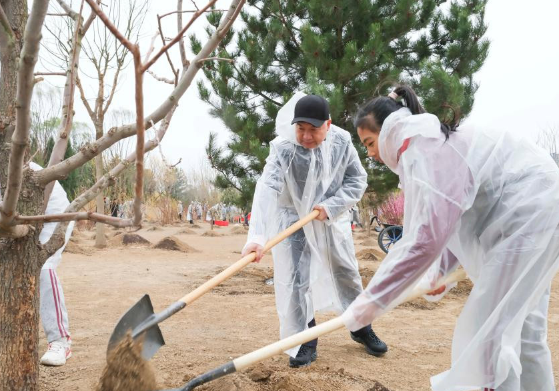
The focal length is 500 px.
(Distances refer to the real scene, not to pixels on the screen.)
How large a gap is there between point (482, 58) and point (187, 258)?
601cm

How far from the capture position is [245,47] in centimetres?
657

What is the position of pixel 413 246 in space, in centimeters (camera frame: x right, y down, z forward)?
(47, 18, 173)

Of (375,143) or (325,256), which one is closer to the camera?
(375,143)

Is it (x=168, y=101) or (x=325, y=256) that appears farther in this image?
(x=325, y=256)

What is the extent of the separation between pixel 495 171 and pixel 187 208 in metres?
31.6

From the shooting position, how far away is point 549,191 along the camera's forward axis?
1777 mm

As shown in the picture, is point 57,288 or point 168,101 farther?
point 57,288

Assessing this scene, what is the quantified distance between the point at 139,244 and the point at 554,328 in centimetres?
906

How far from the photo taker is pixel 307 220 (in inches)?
117

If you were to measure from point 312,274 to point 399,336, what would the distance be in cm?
104

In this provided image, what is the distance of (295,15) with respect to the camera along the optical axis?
6628mm

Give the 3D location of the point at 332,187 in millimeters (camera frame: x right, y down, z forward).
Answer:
(354, -53, 3317)

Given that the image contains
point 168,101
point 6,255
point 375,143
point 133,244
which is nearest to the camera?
point 168,101

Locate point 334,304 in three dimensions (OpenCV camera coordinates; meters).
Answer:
(0.36, 0.72, 3.27)

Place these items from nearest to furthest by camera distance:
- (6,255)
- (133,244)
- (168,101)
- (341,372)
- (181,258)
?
(168,101)
(6,255)
(341,372)
(181,258)
(133,244)

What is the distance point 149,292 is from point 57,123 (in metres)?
12.3

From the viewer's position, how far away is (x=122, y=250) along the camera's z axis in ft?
33.8

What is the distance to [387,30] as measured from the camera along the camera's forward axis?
6.20m

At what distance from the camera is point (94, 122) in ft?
20.2

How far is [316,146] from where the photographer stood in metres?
3.16

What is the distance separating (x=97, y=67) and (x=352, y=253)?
711 centimetres

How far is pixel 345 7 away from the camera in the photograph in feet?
20.4
